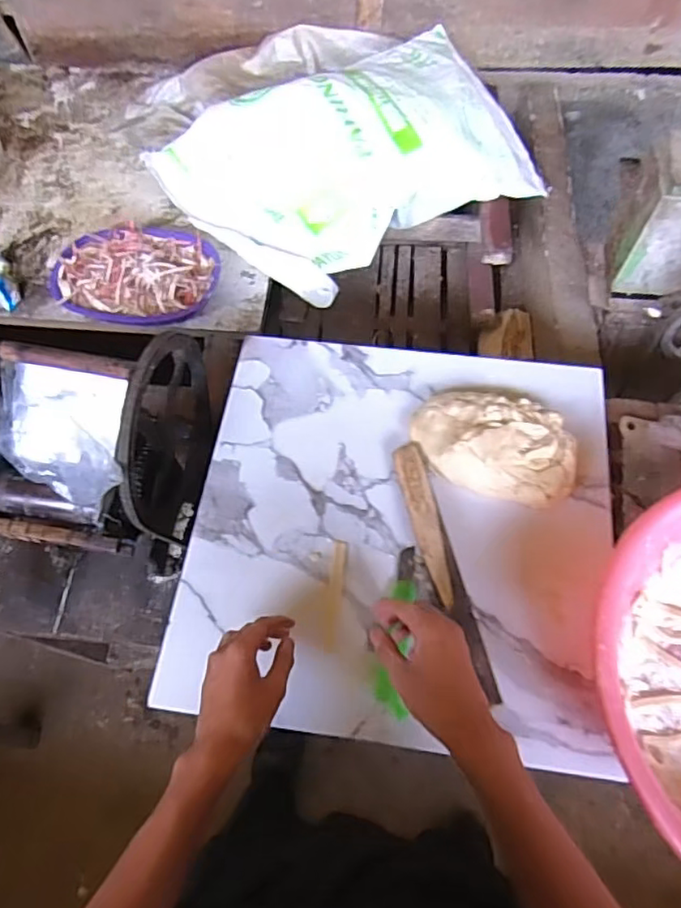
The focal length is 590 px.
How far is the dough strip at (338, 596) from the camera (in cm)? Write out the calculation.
Edges: (341, 541), (331, 651)
Physical size ≈ 12.5 cm
Size in pixels = √((341 − 331)² + (651 − 541)²) = 110 px
Depth = focal length × physical size ÷ size in pixels = 590 × 12.5 ÷ 110 = 67.0 cm
